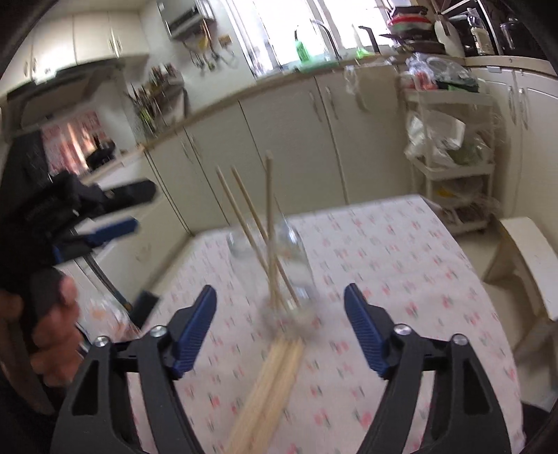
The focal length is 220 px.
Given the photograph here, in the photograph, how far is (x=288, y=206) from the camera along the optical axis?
1187mm

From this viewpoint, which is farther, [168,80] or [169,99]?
[169,99]

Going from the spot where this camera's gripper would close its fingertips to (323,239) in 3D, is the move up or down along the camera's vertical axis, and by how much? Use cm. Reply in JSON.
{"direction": "up", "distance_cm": 2.7}

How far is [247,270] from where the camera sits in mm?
221

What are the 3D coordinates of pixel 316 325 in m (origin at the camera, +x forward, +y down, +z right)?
(0.237, 0.108, 0.043)

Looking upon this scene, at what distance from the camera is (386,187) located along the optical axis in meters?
0.947

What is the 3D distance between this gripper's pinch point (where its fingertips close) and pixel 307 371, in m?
0.127

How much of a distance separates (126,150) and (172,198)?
2.636 feet

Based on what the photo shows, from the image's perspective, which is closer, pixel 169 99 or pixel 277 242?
pixel 277 242

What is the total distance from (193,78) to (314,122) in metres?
1.190

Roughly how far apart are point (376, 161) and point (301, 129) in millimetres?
377

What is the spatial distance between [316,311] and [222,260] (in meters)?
0.227

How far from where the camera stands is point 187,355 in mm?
71

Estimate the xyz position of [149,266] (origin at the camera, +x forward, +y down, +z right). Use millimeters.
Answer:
(1153, 204, -818)

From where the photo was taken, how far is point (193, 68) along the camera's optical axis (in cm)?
121.3

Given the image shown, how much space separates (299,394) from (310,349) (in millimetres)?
56

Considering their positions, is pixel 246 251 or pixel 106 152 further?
pixel 106 152

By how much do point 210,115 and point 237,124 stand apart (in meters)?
0.159

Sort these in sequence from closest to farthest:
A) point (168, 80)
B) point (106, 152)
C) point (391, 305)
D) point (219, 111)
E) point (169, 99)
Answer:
point (391, 305)
point (219, 111)
point (106, 152)
point (168, 80)
point (169, 99)

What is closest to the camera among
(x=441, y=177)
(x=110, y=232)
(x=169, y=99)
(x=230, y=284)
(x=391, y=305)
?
(x=110, y=232)

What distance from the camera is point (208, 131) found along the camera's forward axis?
1001mm

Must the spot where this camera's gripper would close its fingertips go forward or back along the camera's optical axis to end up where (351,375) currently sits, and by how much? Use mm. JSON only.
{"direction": "forward", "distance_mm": 42}

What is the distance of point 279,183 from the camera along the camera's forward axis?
3.636 ft

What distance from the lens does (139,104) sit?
1.303m

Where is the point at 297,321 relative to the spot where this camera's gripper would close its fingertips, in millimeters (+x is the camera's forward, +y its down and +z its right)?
(122, 72, 20)

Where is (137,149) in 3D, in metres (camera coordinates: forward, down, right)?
(1.080, -0.545, -0.923)

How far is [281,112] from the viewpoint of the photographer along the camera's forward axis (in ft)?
2.853
